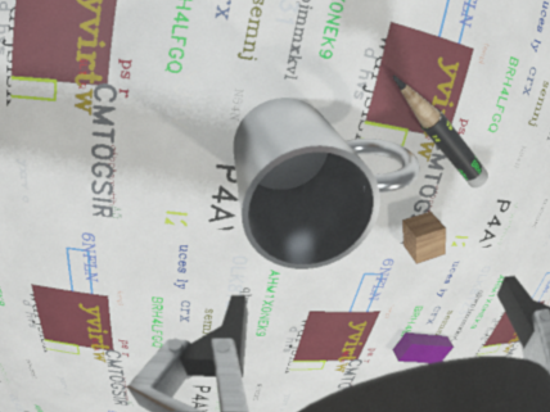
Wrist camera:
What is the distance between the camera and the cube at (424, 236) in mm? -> 277 mm
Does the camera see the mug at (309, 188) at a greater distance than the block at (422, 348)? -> No
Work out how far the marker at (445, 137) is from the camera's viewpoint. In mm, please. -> 249 mm
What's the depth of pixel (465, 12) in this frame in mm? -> 225 mm
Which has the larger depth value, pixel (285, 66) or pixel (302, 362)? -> Pixel (302, 362)
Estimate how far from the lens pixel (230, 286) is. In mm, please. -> 306 mm
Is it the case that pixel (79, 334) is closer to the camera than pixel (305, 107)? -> No
